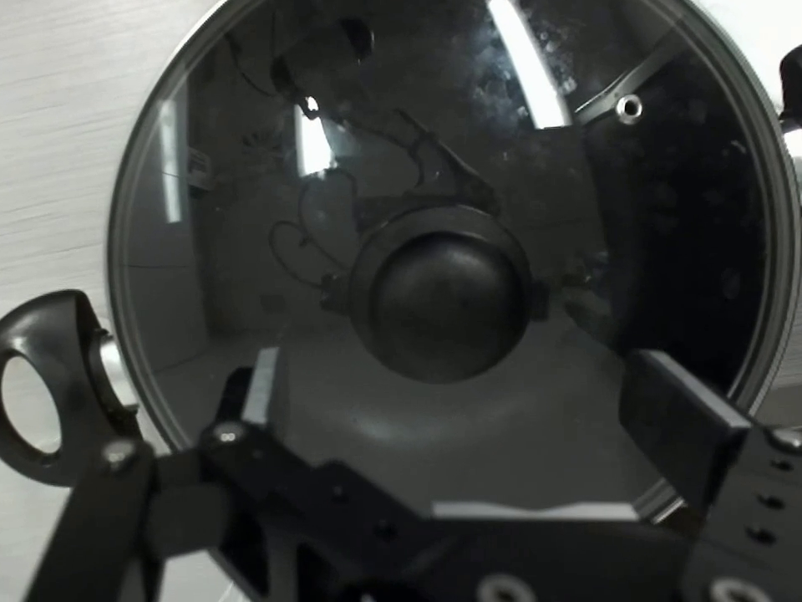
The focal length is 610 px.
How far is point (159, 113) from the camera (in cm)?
21.9
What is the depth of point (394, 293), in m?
0.182
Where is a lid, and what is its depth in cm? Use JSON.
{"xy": [449, 185], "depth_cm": 20.0}
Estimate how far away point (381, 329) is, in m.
0.187
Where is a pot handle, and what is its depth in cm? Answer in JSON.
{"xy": [48, 333], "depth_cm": 24.9}
